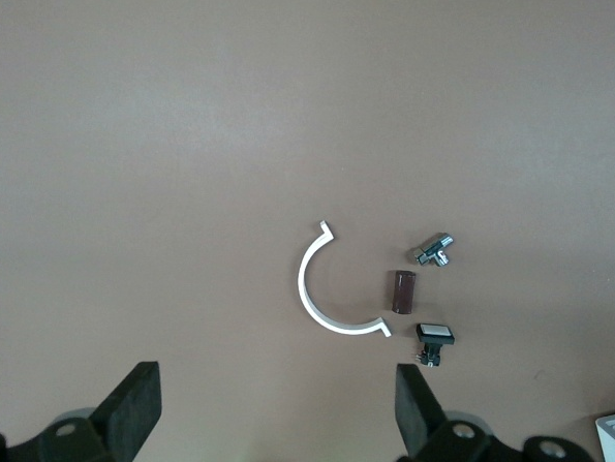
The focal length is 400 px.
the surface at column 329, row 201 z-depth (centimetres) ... 60
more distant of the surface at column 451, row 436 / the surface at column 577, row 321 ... surface at column 577, row 321
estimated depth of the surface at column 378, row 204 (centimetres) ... 60
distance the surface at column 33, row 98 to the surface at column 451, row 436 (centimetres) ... 73
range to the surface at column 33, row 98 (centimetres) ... 61
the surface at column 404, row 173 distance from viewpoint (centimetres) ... 59
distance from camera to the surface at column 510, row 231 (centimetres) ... 59
